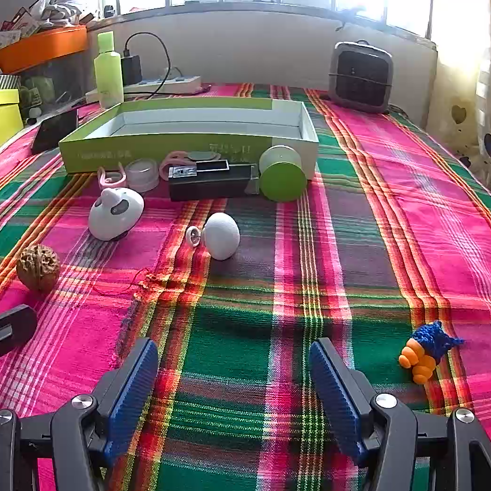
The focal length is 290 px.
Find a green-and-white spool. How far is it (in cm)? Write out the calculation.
Pixel: (281, 174)
Edges: (260, 174), (304, 173)
Span in pixels = sqrt((304 - 260)**2 + (174 - 173)**2) = 44 px
True span ~ 3.0 cm
Depth = focal length * true span / span in pixels = 290 * 3.0 / 44 = 19.8 cm
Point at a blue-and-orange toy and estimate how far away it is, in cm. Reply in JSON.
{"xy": [428, 342], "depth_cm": 10.6}
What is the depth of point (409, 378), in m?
0.110
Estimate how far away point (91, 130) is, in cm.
27.6
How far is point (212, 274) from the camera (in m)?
0.158
